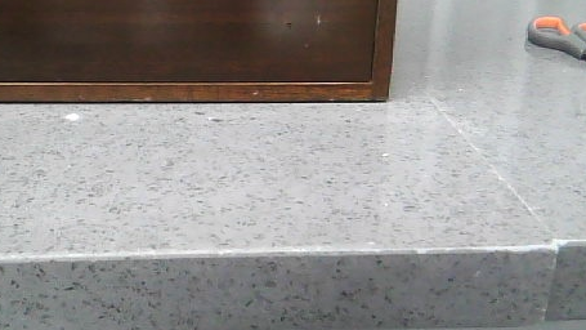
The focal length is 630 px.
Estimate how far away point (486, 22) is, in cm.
95.3
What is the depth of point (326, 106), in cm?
41.8
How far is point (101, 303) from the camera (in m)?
0.26
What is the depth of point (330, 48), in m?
0.41
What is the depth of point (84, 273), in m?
0.26
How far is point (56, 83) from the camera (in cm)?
41.5
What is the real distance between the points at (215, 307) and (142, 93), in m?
0.19
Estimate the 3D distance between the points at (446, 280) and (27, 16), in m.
0.30
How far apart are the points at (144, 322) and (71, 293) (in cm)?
3.3
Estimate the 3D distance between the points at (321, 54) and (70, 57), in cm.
16.2
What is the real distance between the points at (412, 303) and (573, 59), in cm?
34.2
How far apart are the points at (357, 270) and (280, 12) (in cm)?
19.7
